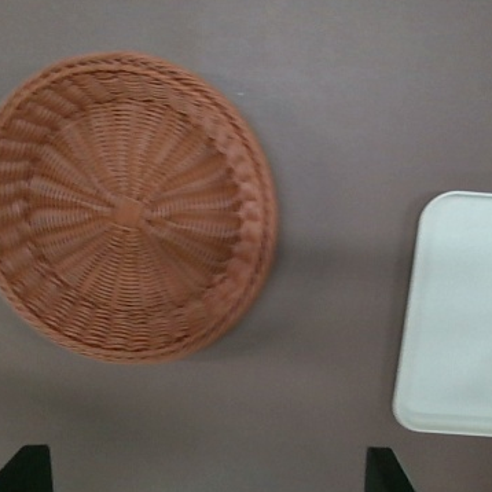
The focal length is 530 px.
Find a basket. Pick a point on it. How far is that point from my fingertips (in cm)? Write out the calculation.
Where the fingertips would meet: pixel (212, 454), depth ≈ 16.3 cm
Basket: pixel (125, 204), depth ≈ 53.7 cm
Forward = object depth - fingertip depth = 53.7 - 16.3 = 37.4 cm
Right of the fingertips ≈ -11.6 cm
Down from the fingertips ≈ -13.2 cm
Distance = sqrt(forward^2 + right^2 + down^2) = sqrt(37.4^2 + (-11.6)^2 + (-13.2)^2) = 41.3 cm
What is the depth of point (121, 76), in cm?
47.5
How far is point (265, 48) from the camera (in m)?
0.506
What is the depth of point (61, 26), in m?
0.510
